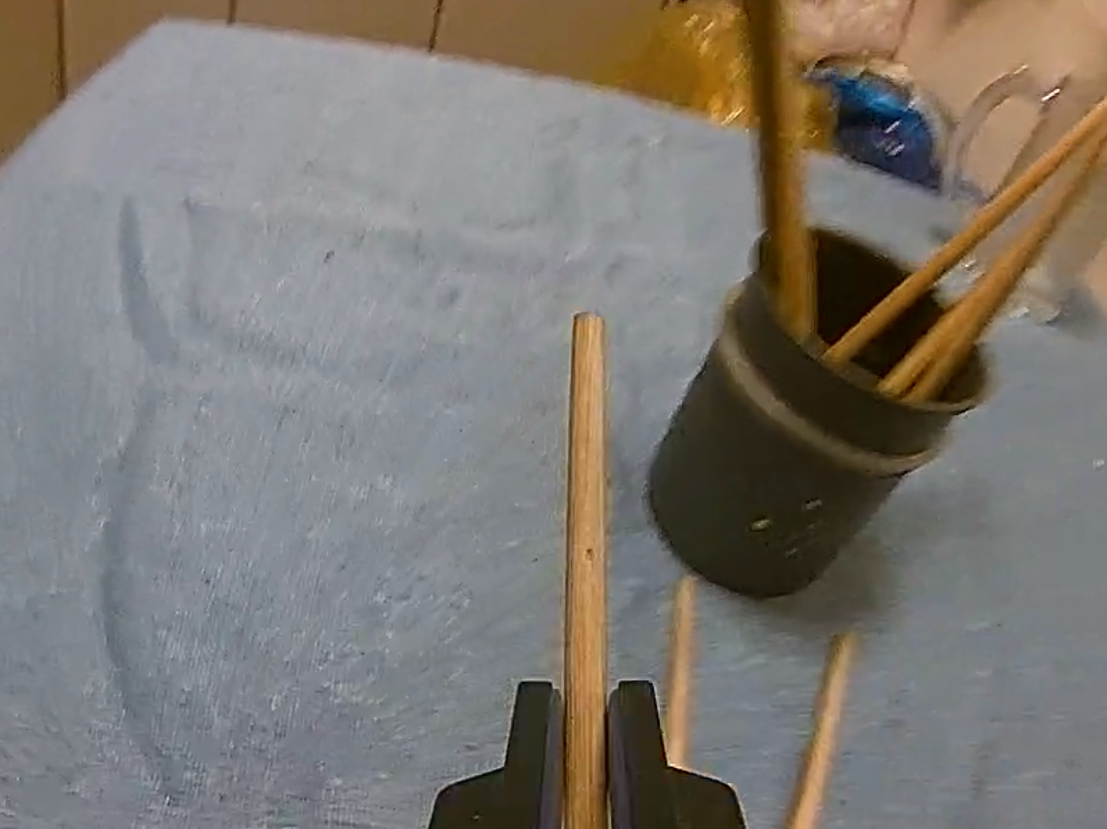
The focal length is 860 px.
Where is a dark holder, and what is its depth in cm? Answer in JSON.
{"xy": [782, 447], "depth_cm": 23.8}
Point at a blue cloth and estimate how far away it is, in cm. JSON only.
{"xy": [149, 560], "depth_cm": 23.0}
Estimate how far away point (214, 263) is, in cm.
31.9
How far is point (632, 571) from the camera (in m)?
0.279
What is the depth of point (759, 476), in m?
0.249
